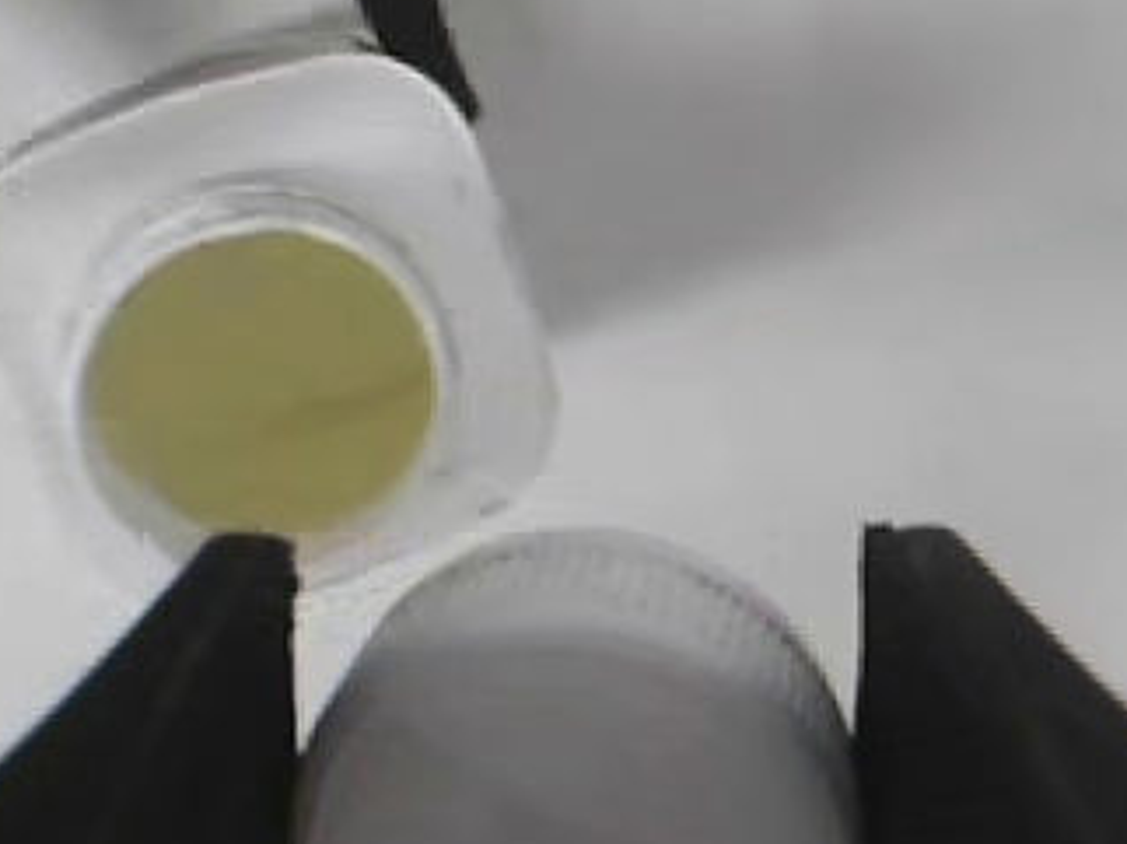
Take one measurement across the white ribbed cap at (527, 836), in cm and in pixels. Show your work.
Actual span ≈ 3.6 cm
Opposite edges: (295, 836), (859, 836)
Span in pixels = 859 − 295 = 564 px
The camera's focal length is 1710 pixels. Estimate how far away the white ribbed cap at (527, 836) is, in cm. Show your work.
Depth = focal length × actual span ÷ span in pixels = 1710 × 3.6 ÷ 564 = 10.9 cm
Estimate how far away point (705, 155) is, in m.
0.273
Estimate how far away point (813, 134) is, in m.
0.273
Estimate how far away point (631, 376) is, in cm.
27.7
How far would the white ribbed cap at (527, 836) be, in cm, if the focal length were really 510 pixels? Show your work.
Depth = focal length × actual span ÷ span in pixels = 510 × 3.6 ÷ 564 = 3.3 cm
